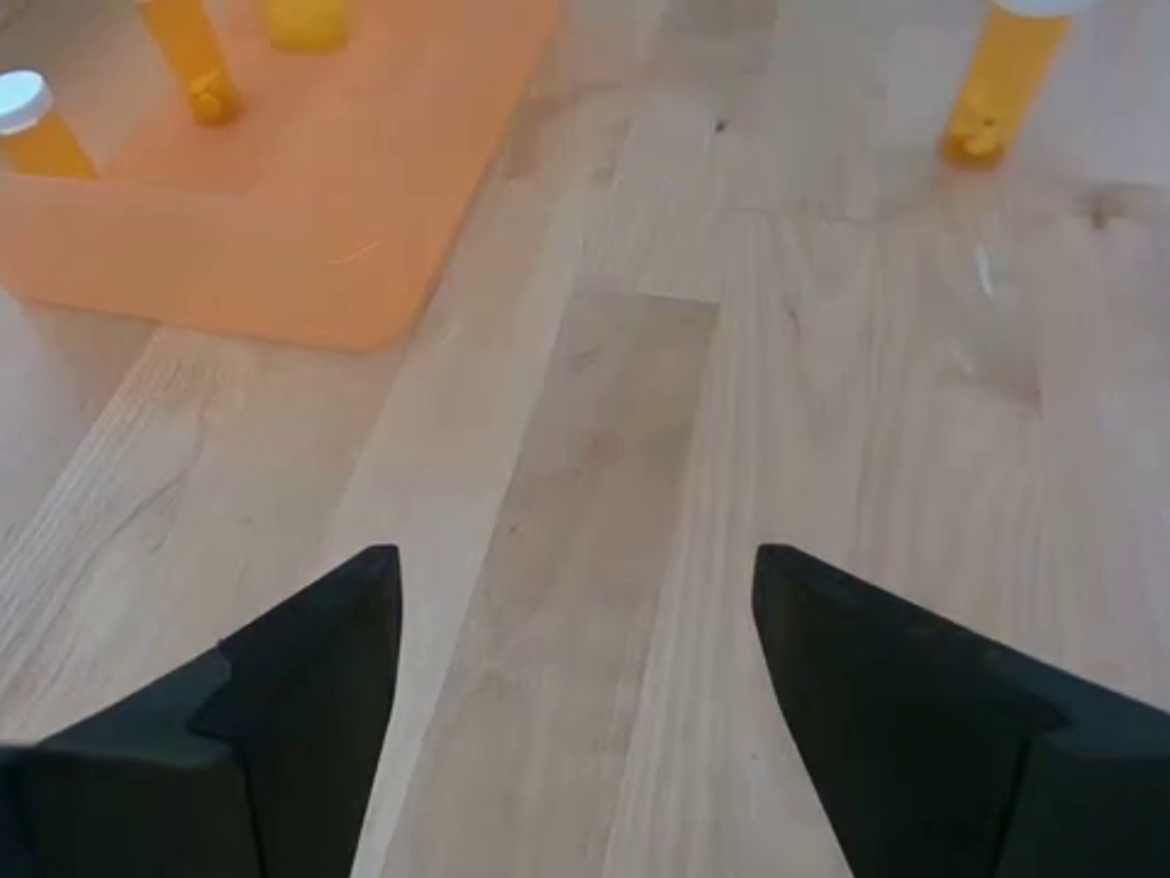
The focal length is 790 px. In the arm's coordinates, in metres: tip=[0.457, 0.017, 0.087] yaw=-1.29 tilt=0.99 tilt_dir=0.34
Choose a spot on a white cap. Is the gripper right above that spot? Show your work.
White cap: at (8, 101)
Spot straight below the gripper: (593, 762)
Offset right in the image ≈ -0.174 m
Offset up in the image ≈ 0.190 m
Image right, in the arm's axes = (cos(yaw), sin(yaw)) = (cos(-1.29), sin(-1.29)) = (0.277, -0.961)
Image up, in the arm's axes = (-sin(yaw), cos(yaw)) = (0.961, 0.277)
Move = offset right × image right + offset up × image up = -0.174 × (0.277, -0.961) + 0.190 × (0.961, 0.277) = (0.134, 0.220) m
Target = tip + move = (0.457, 0.017) + (0.134, 0.220) = (0.591, 0.237) m
Distance to move = √(0.134² + 0.220²) = 0.258 m
Lined up (within 0.02 m)? 0.258 ≥ 0.02, so no
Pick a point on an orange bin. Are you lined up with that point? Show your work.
Orange bin: at (264, 228)
Spot straight below the gripper: (593, 762)
Offset right in the image ≈ -0.078 m
Offset up in the image ≈ 0.121 m
Image right, in the arm's axes = (cos(yaw), sin(yaw)) = (cos(-1.29), sin(-1.29)) = (0.277, -0.961)
Image up, in the arm's axes = (-sin(yaw), cos(yaw)) = (0.961, 0.277)
Move = offset right × image right + offset up × image up = -0.078 × (0.277, -0.961) + 0.121 × (0.961, 0.277) = (0.095, 0.108) m
Target = tip + move = (0.457, 0.017) + (0.095, 0.108) = (0.552, 0.125) m
Distance to move = √(0.095² + 0.108²) = 0.144 m
Lined up (within 0.02 m)? 0.144 ≥ 0.02, so no
